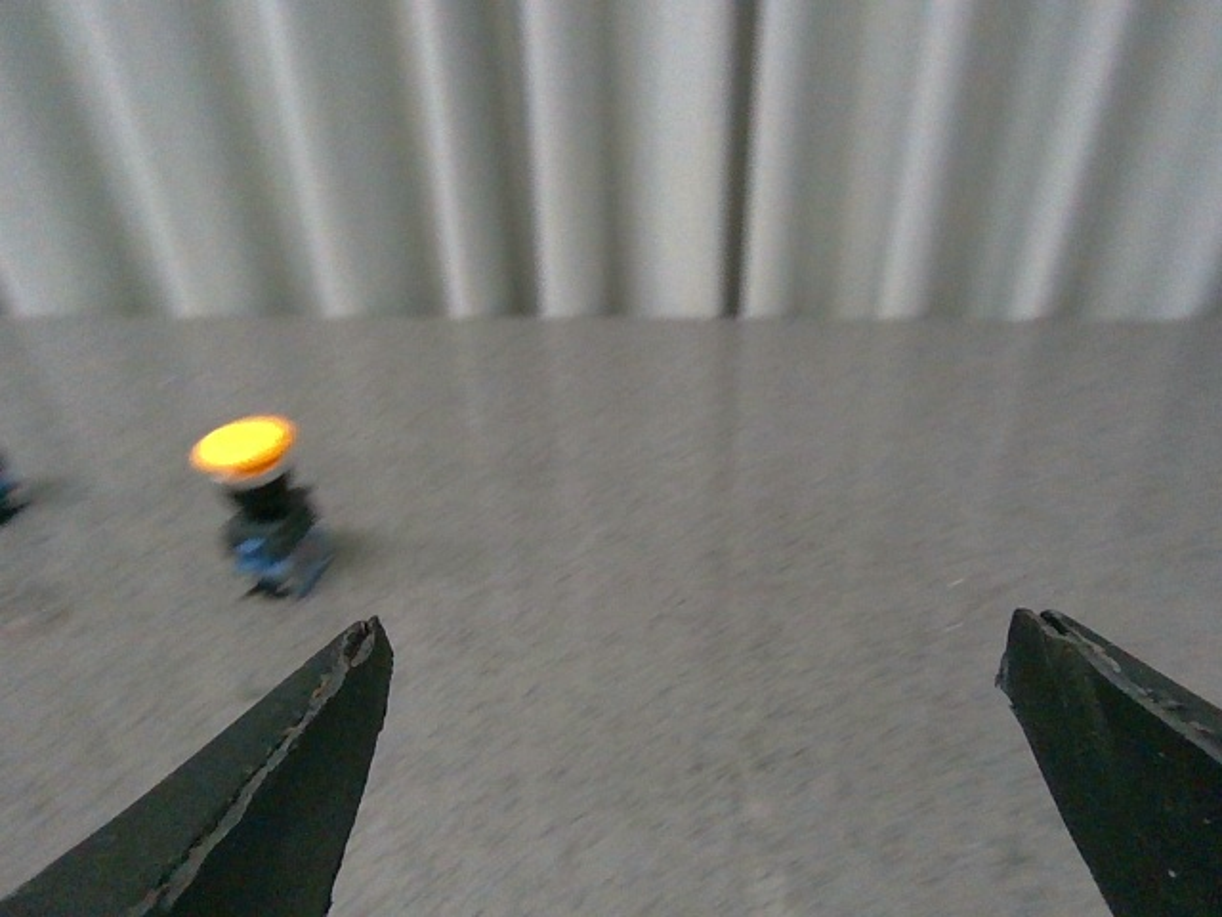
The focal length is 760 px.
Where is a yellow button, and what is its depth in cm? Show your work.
Pixel: (243, 447)
Edge pixels: (193, 447), (289, 447)
Size in pixels = 289 - 193 = 96 px
Actual size ≈ 4.0 cm
Distance from the camera = focal length × actual size / size in pixels = 760 × 4.0 / 96 = 31.7 cm
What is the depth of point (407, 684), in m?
0.307
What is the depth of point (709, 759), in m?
0.274
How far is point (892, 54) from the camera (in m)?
0.557
